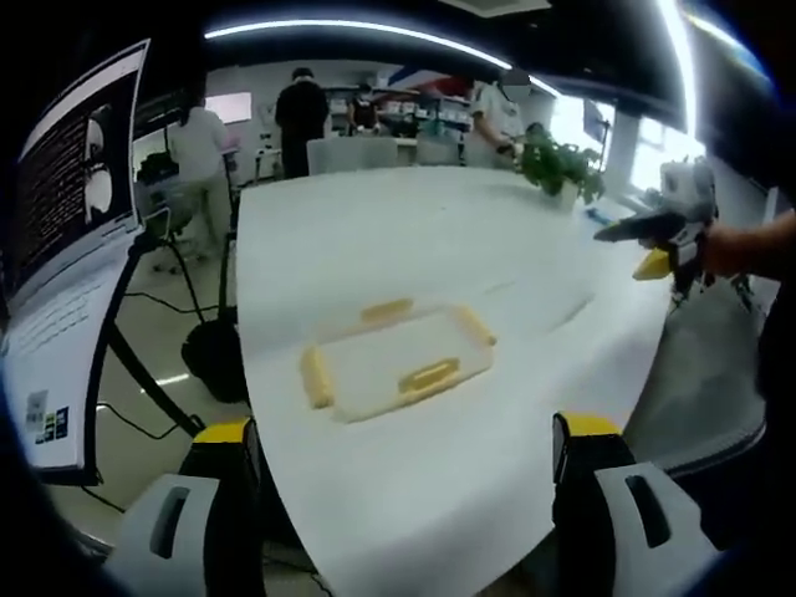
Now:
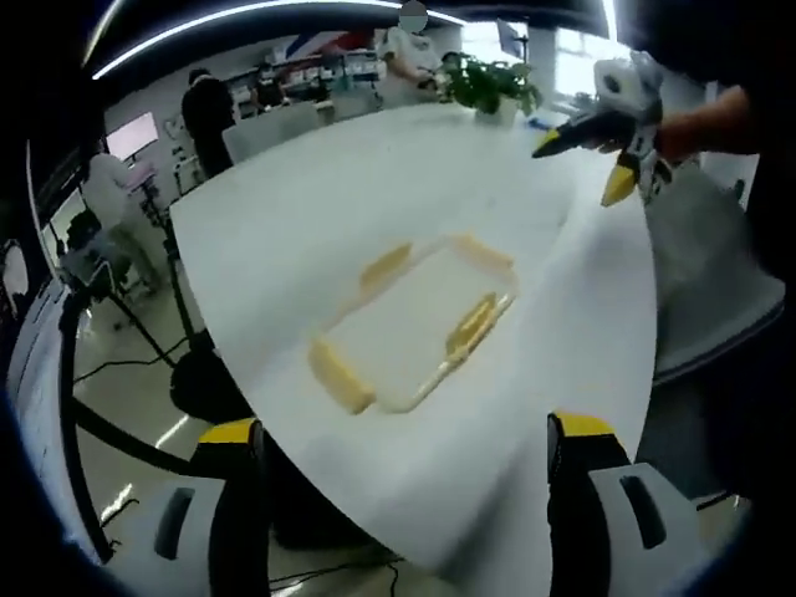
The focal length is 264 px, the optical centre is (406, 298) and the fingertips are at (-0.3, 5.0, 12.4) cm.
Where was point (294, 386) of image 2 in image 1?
[283, 372]
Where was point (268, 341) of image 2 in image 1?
[277, 334]
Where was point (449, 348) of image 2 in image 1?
[401, 388]
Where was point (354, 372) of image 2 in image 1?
[327, 380]
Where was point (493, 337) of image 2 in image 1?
[449, 394]
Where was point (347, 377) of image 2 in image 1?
[321, 381]
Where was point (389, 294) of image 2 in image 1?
[382, 333]
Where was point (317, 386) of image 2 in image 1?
[298, 378]
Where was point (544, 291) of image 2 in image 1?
[517, 370]
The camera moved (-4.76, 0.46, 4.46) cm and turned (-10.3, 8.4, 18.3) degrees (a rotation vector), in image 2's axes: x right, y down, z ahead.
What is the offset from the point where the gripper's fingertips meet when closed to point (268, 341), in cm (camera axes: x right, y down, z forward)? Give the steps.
In image 1: (277, 334)
Lens distortion: too large to triangulate
Estimated depth ≈ 21.8 cm
Right of the camera ≈ -12.8 cm
Down from the camera ≈ 3.9 cm
From the fingertips = (right, down, depth) - fingertips = (-12.8, 3.9, 21.8) - (-0.3, 5.0, 12.4) = (-12.5, -1.1, 9.4) cm
Between the fingers? no
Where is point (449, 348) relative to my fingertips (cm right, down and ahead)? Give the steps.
In image 1: (401, 388)
Lens distortion: small
Corrected for the turn = (401, 388) rotated by (10.3, -8.4, -18.3) degrees = (384, 342)
Disparity in x = 384 - 449 = -65 px
Pixels from centre = 384 - 406 = -22 px
Depth = (focal length × move right - pixels from centre × move ahead) / disparity = (264 × (-4.76) - (-22) × 4.46) / (-65) = (-1256.64 - (-98.12)) / (-65) = -1158.52 / (-65) = 17.8 cm
Right of the camera = (x - centre x) × depth / focal length = (449 - 406) × 17.8 / 264 = 2.9 cm
Down from the camera = (y - centre y) × depth / focal length = (348 - 298) × 17.8 / 264 = 3.4 cm
From the fingertips = (right, down, depth) - fingertips = (2.9, 3.4, 17.8) - (-0.3, 5.0, 12.4) = (3.2, -1.6, 5.4) cm
Between the fingers? no
